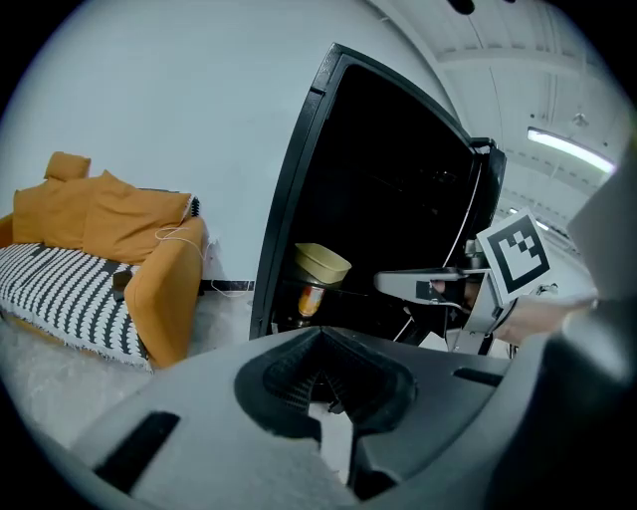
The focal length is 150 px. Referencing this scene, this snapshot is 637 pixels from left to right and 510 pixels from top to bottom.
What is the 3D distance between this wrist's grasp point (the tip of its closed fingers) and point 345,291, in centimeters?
27.7

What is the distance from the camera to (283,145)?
0.689 metres

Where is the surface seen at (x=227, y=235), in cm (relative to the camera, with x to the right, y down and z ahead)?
(-53.8, -10.9, 80.8)

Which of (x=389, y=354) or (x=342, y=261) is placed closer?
(x=389, y=354)

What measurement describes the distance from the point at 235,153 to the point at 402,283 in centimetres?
87.7

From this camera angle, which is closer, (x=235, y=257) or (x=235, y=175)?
(x=235, y=175)

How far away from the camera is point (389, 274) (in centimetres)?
16.2

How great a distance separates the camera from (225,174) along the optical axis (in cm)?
65.1

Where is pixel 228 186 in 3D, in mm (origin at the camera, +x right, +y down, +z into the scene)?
(-474, -355, 686)

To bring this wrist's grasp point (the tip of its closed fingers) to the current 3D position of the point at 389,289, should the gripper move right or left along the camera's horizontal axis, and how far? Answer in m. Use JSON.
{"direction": "right", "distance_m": 0.073}

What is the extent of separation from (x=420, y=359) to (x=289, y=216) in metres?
0.201

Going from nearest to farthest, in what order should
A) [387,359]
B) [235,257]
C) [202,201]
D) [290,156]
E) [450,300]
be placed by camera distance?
1. [387,359]
2. [450,300]
3. [290,156]
4. [202,201]
5. [235,257]

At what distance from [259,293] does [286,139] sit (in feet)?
2.637

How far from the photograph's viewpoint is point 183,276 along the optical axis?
42.2 centimetres

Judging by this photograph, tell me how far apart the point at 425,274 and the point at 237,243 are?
948mm

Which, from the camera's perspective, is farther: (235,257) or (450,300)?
(235,257)

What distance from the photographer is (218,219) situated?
745mm

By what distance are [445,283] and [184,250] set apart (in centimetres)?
67.7

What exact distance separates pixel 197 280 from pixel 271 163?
0.744 meters

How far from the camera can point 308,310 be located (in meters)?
0.428

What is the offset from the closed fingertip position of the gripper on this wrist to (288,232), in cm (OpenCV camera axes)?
(-5.1, -8.4, 10.2)

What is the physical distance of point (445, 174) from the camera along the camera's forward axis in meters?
0.251

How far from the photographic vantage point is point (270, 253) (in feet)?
0.723

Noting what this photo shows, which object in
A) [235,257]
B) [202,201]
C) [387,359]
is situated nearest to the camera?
[387,359]

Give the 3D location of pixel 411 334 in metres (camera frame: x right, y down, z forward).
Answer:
(0.232, 0.200, 0.314)

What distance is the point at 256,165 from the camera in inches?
27.21

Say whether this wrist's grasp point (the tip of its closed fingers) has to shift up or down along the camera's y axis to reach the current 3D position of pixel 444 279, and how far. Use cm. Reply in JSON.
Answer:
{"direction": "up", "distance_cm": 3.0}
